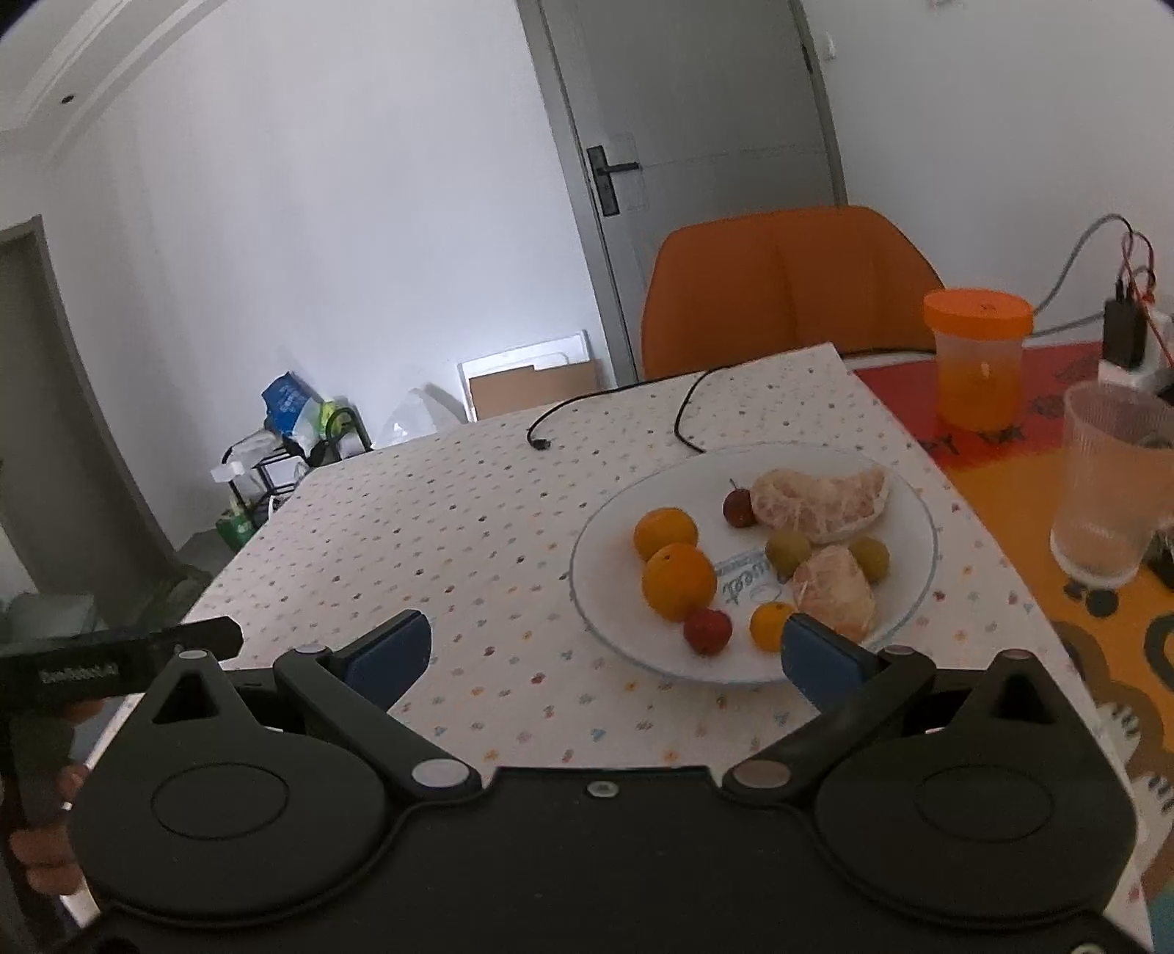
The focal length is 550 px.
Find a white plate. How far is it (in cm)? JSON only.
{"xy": [914, 514], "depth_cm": 27.8}
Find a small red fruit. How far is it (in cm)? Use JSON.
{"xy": [709, 630], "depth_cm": 26.7}
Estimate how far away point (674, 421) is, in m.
0.534
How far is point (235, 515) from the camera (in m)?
1.971
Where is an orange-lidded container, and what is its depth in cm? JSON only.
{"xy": [976, 360], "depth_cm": 36.2}
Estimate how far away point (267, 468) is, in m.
2.060
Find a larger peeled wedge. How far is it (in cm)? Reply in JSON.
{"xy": [822, 503], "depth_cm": 31.5}
